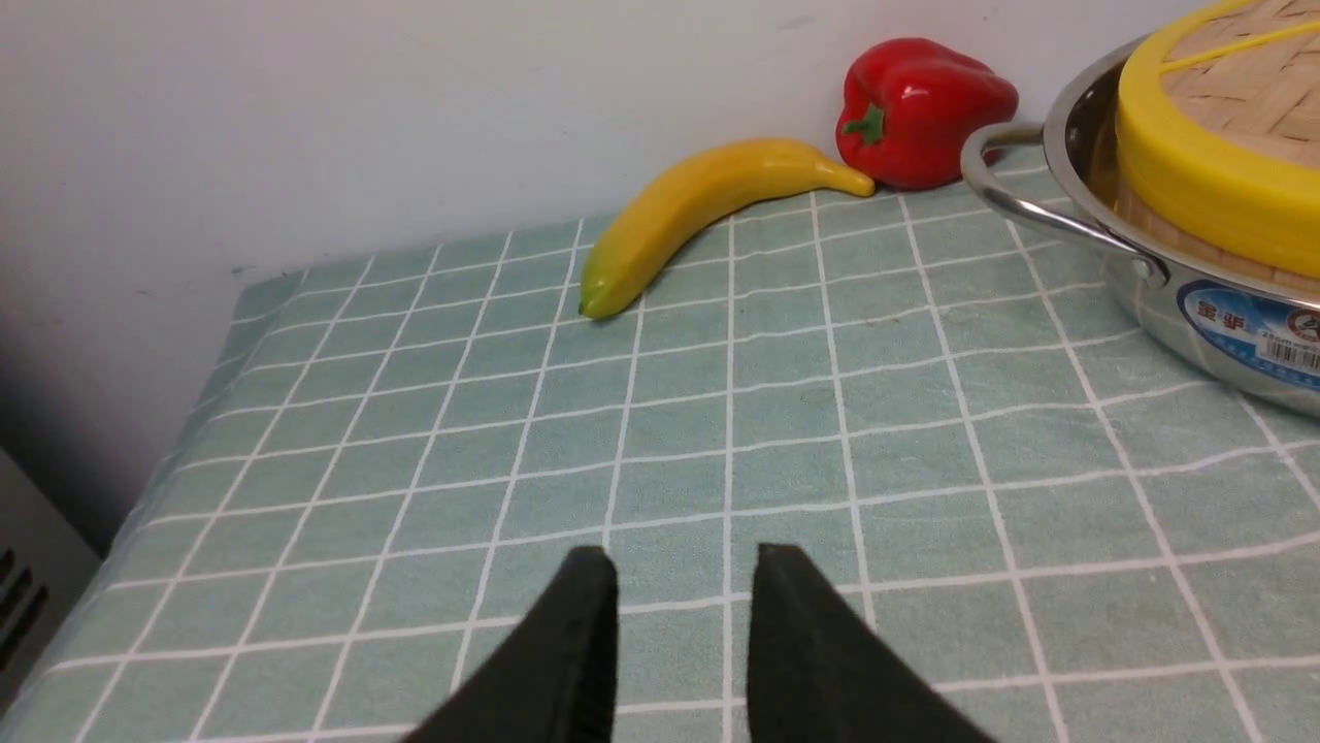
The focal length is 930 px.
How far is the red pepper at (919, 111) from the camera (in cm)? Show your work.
True size ≈ 7.8 cm
Edges: (879, 183), (955, 50)
Size in the image = √((955 − 879)² + (183 − 50)²) = 153 px
Distance from the camera = focal length × true size ÷ size in the image = 930 × 7.8 ÷ 153 = 47.4 cm
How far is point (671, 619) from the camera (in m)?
0.320
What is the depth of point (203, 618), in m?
0.374
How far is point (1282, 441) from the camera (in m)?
0.320
